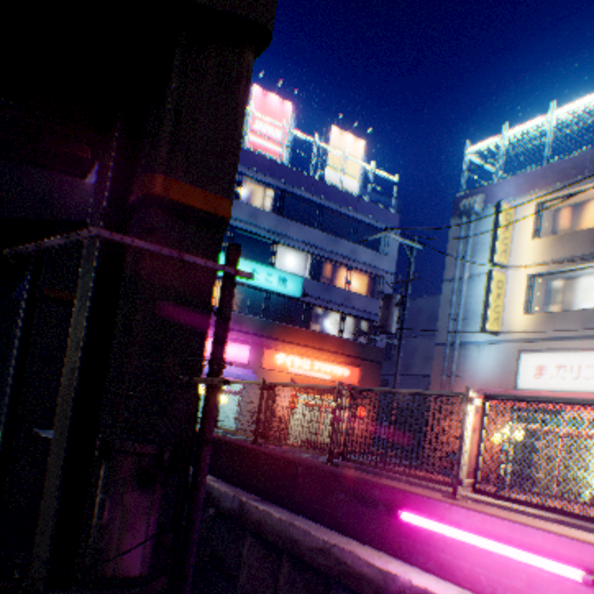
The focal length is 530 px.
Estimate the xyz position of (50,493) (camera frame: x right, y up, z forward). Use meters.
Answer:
(-4.25, -3.37, 8.65)

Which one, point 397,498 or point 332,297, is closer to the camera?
point 397,498

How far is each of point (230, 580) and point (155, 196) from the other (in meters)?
6.33

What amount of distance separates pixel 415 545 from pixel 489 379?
1683cm

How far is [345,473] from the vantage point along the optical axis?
22.8ft

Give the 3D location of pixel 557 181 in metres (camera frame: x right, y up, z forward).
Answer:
(10.03, 4.31, 21.11)

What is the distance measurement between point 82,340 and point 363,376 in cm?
2630

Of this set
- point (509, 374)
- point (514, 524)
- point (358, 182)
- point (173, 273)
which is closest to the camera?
point (514, 524)

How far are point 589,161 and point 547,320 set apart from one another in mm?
5937

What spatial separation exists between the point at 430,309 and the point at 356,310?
826 cm

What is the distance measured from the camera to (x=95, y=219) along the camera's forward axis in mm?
9670

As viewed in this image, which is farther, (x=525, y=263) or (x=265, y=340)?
(x=265, y=340)

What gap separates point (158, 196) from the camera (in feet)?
28.1

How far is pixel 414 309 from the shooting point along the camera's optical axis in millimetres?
40683

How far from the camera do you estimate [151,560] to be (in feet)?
20.1

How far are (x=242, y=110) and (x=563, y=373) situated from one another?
1521 centimetres

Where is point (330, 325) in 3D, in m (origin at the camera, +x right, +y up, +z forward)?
(2.14, -1.93, 33.18)

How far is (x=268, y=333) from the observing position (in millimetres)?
30062

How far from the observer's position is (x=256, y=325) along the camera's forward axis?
29.7 m

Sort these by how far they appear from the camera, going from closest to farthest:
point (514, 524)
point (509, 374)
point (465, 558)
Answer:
1. point (514, 524)
2. point (465, 558)
3. point (509, 374)

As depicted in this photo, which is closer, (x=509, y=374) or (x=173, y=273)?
(x=173, y=273)

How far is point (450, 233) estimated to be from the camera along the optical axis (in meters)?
25.2

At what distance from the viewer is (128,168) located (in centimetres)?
930
